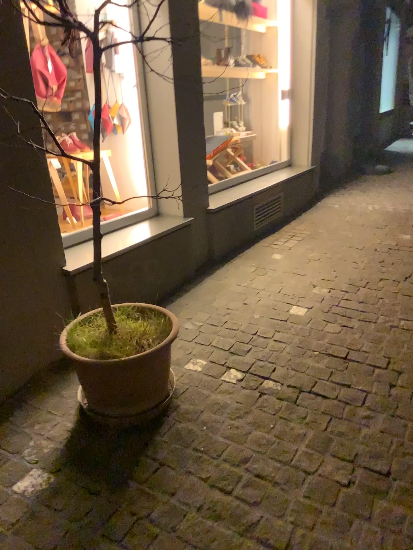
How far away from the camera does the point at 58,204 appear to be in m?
2.89

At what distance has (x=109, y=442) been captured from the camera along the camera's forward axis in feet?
5.88

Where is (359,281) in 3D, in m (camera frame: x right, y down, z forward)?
(1.05, 0.09, 3.10)

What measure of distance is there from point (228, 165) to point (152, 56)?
174 cm

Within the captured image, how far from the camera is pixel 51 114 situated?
2.97 metres

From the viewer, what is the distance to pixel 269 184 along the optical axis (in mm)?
4328

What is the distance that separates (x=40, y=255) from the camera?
7.14 feet

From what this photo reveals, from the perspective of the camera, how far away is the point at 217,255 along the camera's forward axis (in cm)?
358

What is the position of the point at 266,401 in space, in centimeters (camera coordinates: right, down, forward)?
(27, 58, 199)

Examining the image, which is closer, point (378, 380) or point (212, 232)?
point (378, 380)

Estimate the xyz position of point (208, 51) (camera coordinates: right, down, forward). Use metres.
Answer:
(0.03, -2.03, 4.26)

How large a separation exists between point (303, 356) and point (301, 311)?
47cm

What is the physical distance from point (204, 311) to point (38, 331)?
0.99 meters

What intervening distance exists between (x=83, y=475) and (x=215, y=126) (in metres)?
3.66

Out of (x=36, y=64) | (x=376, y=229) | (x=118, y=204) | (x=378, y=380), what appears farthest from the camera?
(x=376, y=229)

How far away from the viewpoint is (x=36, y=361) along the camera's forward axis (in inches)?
87.4

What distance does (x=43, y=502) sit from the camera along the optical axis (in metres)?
1.54

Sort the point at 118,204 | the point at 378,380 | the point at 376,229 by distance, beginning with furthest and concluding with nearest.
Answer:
1. the point at 376,229
2. the point at 118,204
3. the point at 378,380

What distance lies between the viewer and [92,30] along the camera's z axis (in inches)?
55.5

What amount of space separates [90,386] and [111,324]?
268 millimetres

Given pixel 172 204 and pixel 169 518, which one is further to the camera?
pixel 172 204

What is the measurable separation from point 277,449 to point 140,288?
4.49 feet

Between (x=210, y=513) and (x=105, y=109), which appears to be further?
(x=105, y=109)
